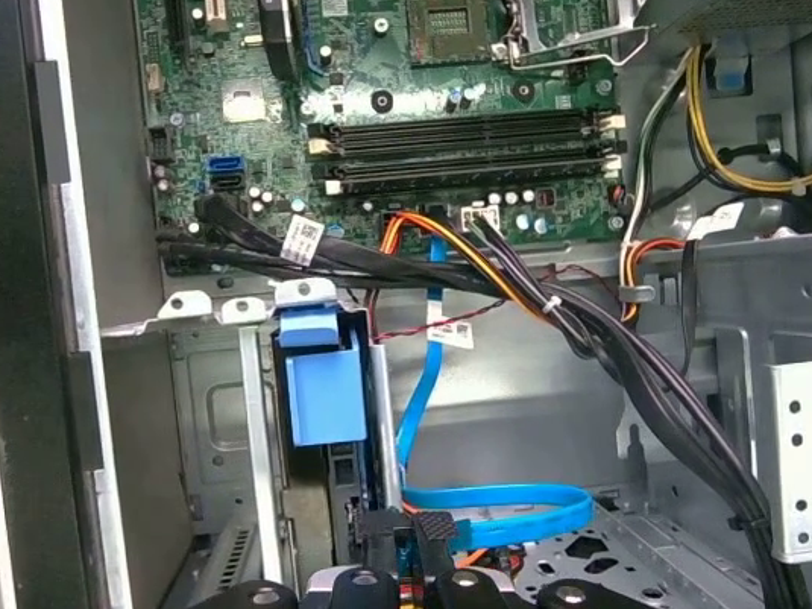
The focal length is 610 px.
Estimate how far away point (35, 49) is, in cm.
15.4
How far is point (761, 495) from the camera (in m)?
0.207
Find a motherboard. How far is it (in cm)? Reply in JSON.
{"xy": [330, 78], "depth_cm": 30.8}
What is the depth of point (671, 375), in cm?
23.9
